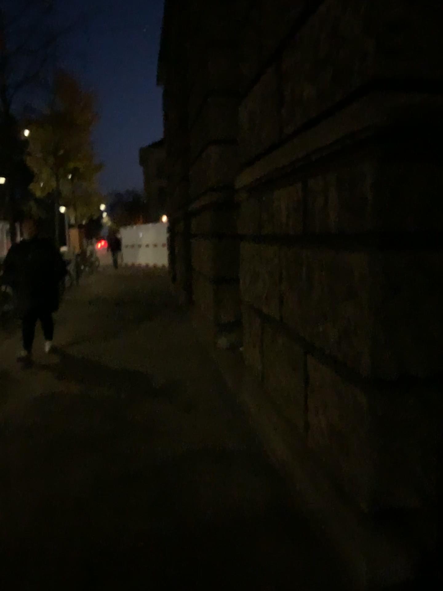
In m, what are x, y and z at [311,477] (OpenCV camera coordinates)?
(0.44, 0.90, 2.37)

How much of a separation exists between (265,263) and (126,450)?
1471mm

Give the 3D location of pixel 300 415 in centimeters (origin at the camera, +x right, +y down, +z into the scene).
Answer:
(41, 65, 253)

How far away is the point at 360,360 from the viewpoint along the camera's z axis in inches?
69.7

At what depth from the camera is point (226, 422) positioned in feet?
11.5

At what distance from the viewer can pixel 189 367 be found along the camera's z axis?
493 centimetres

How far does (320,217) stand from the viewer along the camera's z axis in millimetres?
2178

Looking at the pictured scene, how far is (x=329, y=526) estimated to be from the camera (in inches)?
82.0

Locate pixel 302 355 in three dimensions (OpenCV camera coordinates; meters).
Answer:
(0.40, 0.33, 2.45)

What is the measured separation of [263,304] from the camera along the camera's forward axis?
3.24 meters

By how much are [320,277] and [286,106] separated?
0.94m

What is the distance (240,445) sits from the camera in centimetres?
313

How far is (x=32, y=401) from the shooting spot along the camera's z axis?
162 inches

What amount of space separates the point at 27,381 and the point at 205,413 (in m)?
2.02

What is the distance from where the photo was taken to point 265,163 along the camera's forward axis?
2740 mm
